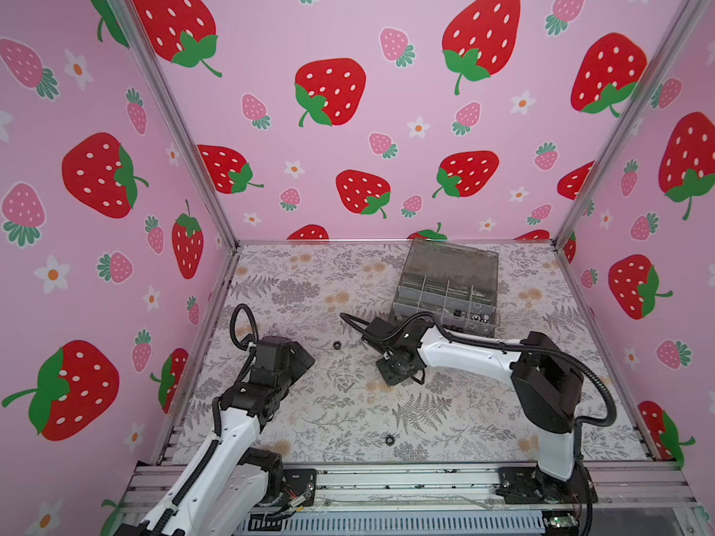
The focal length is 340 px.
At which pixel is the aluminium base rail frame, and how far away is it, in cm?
(341, 488), 76.6 cm
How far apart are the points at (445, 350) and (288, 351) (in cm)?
30.3
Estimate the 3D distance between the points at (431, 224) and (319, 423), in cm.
74.4
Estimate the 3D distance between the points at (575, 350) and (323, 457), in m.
0.73
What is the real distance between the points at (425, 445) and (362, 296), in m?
0.47
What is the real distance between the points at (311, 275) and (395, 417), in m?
0.53
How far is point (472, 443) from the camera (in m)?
0.81
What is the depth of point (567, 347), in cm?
97.3
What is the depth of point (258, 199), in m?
1.12
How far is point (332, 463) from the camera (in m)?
0.80
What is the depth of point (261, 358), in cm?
63.4
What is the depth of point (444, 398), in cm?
88.3
